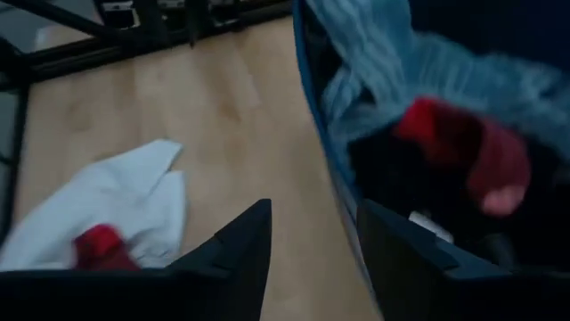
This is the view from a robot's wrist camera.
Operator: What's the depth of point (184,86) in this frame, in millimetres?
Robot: 559 millimeters
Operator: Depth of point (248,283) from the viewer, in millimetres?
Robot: 69 millimeters
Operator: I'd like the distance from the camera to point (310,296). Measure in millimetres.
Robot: 365 millimeters
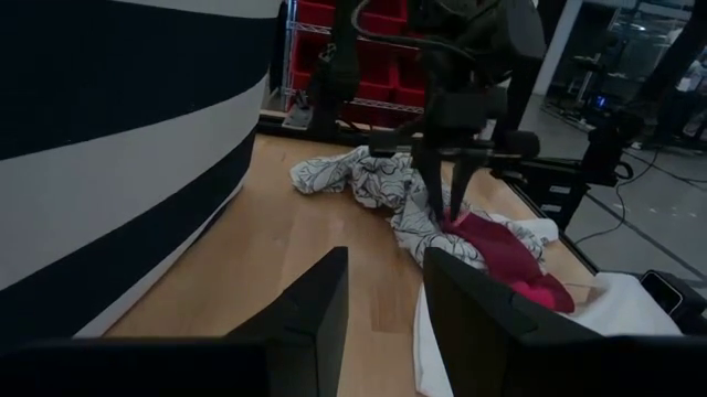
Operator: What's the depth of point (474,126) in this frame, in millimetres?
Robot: 348 millimeters
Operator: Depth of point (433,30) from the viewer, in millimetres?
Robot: 407 millimeters
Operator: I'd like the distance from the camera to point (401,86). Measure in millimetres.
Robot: 2088 millimeters
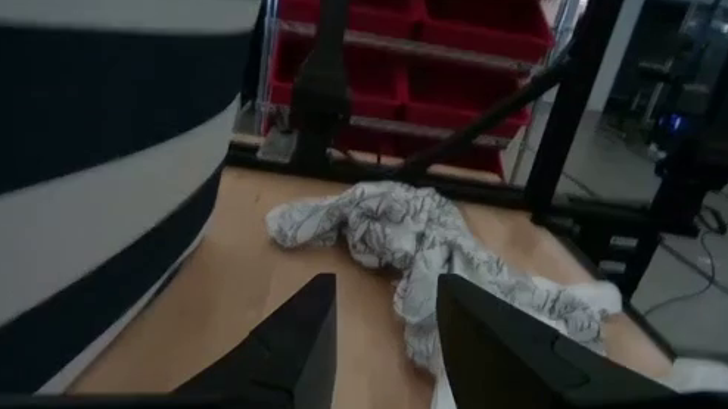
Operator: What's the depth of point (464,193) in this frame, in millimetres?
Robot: 761 millimeters
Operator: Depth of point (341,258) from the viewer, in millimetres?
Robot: 520 millimeters
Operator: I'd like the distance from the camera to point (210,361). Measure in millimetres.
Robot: 340 millimeters
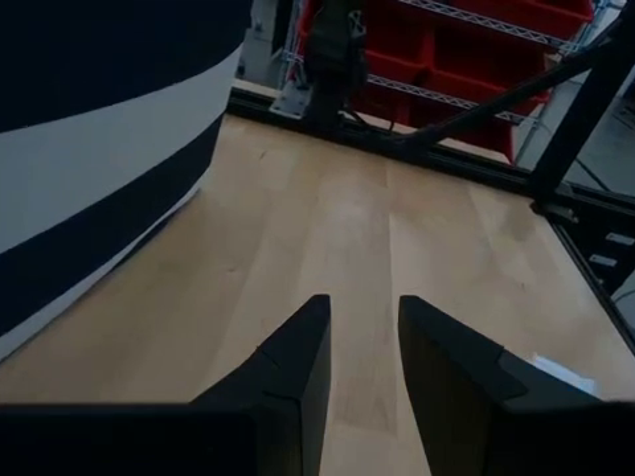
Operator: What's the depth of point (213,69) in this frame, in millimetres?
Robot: 321 millimeters
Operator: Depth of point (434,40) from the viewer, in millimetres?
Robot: 2004 millimeters
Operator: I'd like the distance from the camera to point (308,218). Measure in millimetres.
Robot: 473 millimeters
